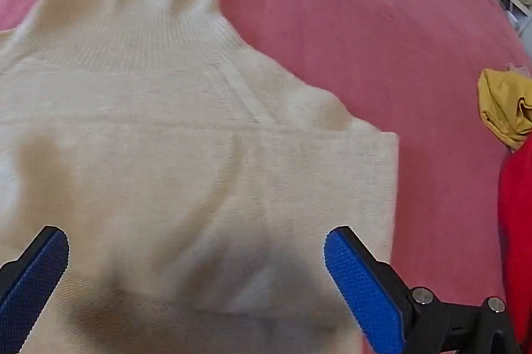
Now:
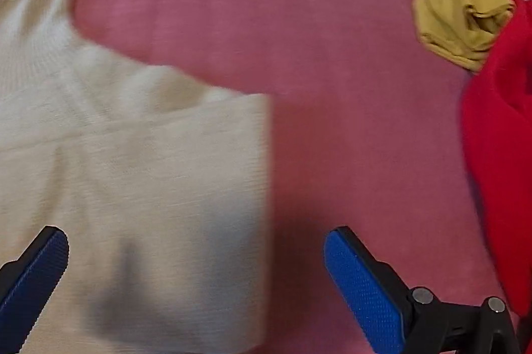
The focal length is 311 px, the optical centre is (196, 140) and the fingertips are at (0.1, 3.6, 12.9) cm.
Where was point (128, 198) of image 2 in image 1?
[299, 194]
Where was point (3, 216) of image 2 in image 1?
[167, 189]
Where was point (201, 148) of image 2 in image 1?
[356, 166]
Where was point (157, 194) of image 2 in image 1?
[323, 195]
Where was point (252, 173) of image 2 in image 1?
[389, 192]
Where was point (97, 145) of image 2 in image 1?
[273, 142]
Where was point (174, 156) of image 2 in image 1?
[335, 167]
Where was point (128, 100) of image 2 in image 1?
[294, 110]
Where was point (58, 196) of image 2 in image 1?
[233, 180]
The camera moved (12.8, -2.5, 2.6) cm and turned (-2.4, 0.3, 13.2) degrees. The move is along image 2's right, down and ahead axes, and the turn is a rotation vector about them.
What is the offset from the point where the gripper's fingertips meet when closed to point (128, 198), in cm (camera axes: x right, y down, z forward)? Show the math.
In image 1: (299, 194)
Lens distortion: small
Corrected for the turn = (299, 194) rotated by (2.4, -0.3, -13.2) degrees = (305, 156)
Shift in x = 305 - 128 = 177 px
Pixels from centre = 305 - 196 = 109 px
Depth = (focal length × move right - pixels from centre × move ahead) / shift = (311 × 12.8 - 109 × 2.6) / 177 = (3980.8 - 283.4) / 177 = 3697.4 / 177 = 20.9 cm
Right of the camera ≈ -4.7 cm
Down from the camera ≈ 4.0 cm
From the fingertips = (right, down, depth) - fingertips = (-4.7, 4.0, 20.9) - (0.1, 3.6, 12.9) = (-4.8, 0.4, 8.0) cm
Would the fingertips close on that exact spot? no
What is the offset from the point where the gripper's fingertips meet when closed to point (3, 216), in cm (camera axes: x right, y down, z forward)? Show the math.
In image 1: (167, 189)
Lens distortion: too large to triangulate
Estimated depth ≈ 19.0 cm
Right of the camera ≈ -14.1 cm
Down from the camera ≈ 5.5 cm
From the fingertips = (right, down, depth) - fingertips = (-14.1, 5.5, 19.0) - (0.1, 3.6, 12.9) = (-14.2, 1.9, 6.1) cm
Would the fingertips close on that exact spot? no
